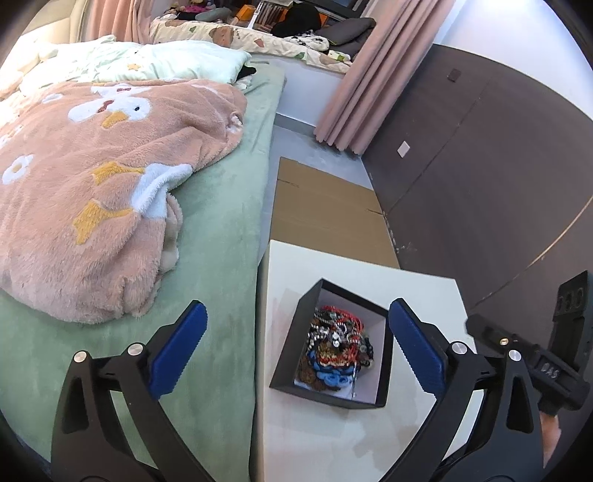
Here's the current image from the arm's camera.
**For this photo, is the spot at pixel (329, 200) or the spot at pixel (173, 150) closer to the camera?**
spot at pixel (173, 150)

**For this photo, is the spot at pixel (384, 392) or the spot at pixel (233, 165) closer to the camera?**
spot at pixel (384, 392)

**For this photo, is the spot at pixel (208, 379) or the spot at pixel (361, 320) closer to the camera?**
spot at pixel (208, 379)

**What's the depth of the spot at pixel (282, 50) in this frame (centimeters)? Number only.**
115.6

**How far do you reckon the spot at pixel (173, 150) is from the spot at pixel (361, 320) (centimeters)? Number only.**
34.9

